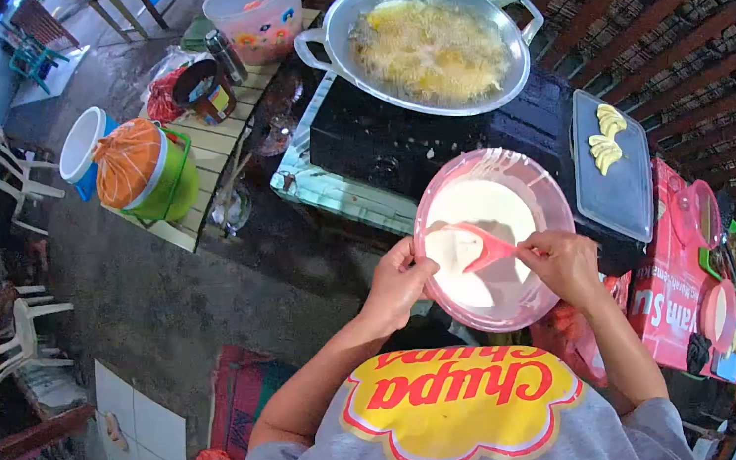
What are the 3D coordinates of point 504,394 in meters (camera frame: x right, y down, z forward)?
(0.108, 0.131, 0.200)

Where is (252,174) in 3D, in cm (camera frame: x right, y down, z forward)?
(-50.3, -24.4, 124.5)

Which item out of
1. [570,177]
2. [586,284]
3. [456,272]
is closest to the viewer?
[586,284]

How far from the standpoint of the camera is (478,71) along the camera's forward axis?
414 millimetres

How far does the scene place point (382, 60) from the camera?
1.381 ft

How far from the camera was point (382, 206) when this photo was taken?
1.816 feet

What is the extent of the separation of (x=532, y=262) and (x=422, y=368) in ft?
0.620

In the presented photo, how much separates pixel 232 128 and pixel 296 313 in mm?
770

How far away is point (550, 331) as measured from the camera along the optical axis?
0.639m

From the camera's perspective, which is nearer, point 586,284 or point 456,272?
point 586,284

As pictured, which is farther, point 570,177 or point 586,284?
point 570,177

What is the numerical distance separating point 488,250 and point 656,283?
1.877ft

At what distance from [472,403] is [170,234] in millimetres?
915

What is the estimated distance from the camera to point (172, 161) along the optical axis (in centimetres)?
61.1

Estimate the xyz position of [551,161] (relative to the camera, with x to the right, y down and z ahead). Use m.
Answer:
(0.322, -0.131, 0.462)

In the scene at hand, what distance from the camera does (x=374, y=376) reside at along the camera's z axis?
251 millimetres

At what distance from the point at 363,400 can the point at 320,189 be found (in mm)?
410

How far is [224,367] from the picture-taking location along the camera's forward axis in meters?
1.188

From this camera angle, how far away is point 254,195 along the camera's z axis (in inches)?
48.88

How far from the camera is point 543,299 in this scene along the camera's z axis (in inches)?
14.60

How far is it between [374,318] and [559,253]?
8.57 inches

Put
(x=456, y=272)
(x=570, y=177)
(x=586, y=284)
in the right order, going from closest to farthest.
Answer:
(x=586, y=284), (x=456, y=272), (x=570, y=177)
